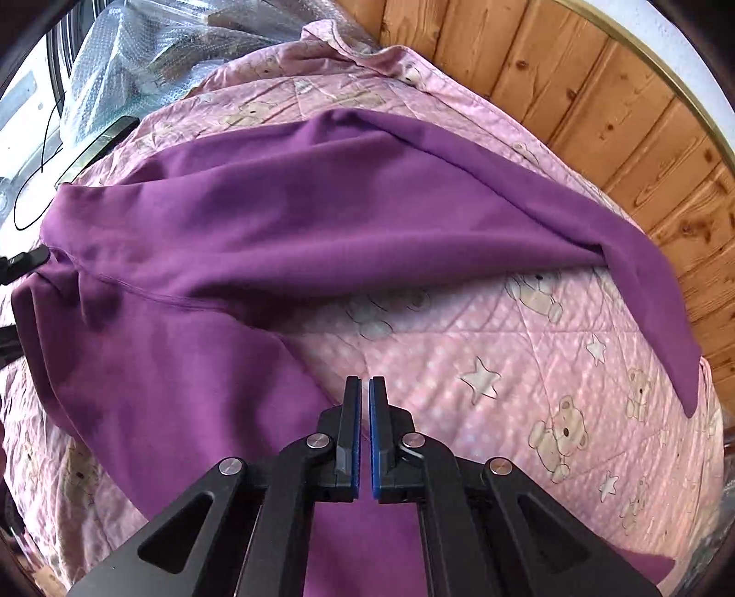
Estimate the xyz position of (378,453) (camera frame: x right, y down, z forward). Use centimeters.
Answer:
(0.4, 3.9, 7.2)

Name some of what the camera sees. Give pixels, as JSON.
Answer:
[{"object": "thin black cable", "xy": [15, 202]}]

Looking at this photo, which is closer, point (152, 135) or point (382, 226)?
point (382, 226)

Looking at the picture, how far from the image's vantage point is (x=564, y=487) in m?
0.159

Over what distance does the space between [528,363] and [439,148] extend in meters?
0.216

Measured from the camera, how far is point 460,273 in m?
0.195

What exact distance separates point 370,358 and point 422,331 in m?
0.042

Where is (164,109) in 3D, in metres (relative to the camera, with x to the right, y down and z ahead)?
(-0.323, -0.330, 0.279)

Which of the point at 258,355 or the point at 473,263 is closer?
the point at 258,355

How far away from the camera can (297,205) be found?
0.193m

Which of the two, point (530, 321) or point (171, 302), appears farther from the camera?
point (530, 321)

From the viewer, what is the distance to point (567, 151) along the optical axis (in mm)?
258

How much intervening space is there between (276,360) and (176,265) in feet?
0.327

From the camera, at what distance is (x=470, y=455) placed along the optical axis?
0.552ft

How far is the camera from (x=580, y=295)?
222 mm

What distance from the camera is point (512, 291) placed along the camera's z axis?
21.4 cm

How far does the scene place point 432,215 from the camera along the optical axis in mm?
217

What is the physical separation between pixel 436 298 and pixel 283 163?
0.154m
